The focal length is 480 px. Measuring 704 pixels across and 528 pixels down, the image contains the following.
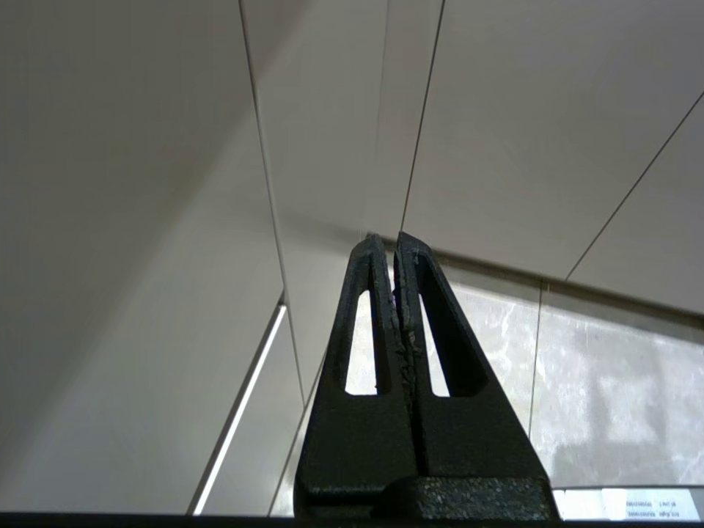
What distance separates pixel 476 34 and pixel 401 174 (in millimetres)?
258

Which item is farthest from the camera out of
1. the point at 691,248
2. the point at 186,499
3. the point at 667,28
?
the point at 691,248

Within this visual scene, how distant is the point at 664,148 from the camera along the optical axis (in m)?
0.639

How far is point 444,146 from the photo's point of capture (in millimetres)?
731

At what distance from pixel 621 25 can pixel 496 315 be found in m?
0.561

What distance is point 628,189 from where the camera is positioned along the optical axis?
2.325 feet

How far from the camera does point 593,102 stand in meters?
0.615

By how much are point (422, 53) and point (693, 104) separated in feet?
1.093

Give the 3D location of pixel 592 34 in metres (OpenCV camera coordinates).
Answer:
(0.275, -0.262, 0.553)

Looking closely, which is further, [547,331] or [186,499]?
[547,331]

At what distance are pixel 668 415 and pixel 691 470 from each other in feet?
0.306

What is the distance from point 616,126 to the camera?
0.632m

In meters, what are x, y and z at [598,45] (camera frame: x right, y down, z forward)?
(0.284, -0.253, 0.559)

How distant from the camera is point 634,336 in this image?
3.090ft

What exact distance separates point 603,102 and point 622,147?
0.080 meters

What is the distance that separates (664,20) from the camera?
521 millimetres

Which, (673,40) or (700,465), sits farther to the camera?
(700,465)

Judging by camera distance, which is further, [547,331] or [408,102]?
[547,331]

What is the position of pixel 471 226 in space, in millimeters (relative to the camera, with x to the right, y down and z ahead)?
(212, -66, 863)

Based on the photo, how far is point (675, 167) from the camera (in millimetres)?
657

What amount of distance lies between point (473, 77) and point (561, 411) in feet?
1.991

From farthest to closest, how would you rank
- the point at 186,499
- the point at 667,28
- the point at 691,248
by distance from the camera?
1. the point at 691,248
2. the point at 667,28
3. the point at 186,499

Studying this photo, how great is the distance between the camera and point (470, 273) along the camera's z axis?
1006mm
